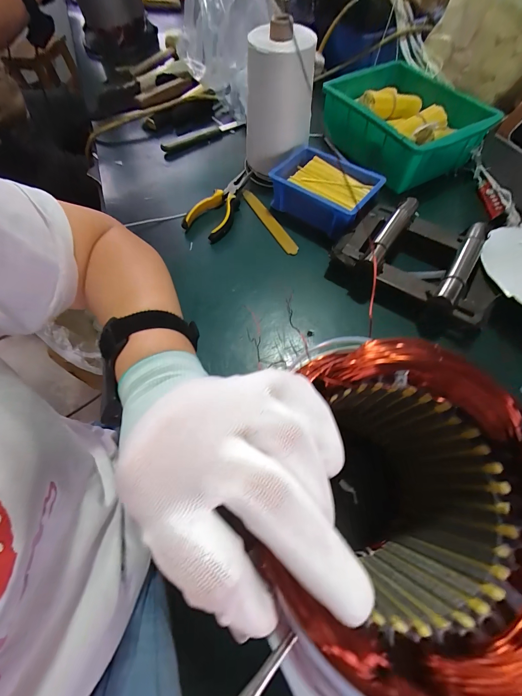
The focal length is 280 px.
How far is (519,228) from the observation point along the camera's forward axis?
39.2 cm

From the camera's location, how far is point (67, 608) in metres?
0.243

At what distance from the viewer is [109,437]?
0.431m

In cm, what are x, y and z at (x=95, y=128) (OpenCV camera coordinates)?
(-33.0, -44.0, 55.4)

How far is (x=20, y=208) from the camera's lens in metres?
0.211

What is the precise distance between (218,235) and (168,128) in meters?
0.328

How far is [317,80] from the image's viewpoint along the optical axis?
574 mm

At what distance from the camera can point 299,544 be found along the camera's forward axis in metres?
0.089

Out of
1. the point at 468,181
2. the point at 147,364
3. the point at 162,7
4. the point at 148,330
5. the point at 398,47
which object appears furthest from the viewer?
the point at 162,7

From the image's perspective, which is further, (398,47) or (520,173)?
(398,47)

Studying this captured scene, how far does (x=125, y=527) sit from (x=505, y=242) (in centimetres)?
61.5

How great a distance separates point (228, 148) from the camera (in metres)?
0.508

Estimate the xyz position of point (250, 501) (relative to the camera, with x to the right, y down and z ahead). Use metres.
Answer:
(-0.003, 0.050, 0.090)

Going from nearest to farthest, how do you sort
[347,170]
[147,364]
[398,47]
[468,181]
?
[147,364] → [347,170] → [468,181] → [398,47]

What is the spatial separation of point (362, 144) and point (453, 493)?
0.541 m

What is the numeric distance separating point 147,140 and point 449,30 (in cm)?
60.1

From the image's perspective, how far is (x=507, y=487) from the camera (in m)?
0.133

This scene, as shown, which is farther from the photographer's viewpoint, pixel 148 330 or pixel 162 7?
pixel 162 7

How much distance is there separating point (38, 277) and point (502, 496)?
33.5 centimetres

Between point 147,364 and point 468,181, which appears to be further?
point 468,181

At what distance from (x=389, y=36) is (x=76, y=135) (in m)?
0.759

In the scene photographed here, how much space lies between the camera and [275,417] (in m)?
0.110

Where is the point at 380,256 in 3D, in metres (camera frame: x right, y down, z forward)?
(0.147, -0.111, 0.338)
